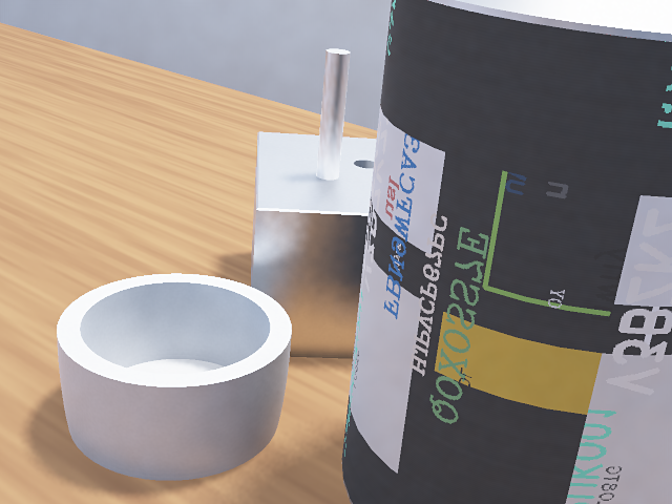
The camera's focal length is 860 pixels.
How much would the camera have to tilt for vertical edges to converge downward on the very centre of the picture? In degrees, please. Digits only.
66

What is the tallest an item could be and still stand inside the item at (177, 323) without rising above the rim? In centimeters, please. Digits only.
2.2

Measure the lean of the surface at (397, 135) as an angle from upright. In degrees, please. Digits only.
0

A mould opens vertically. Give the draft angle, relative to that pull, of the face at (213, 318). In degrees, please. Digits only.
2

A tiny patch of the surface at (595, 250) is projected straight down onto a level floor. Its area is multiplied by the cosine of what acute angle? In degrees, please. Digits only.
90

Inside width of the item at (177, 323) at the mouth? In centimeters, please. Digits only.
4.2

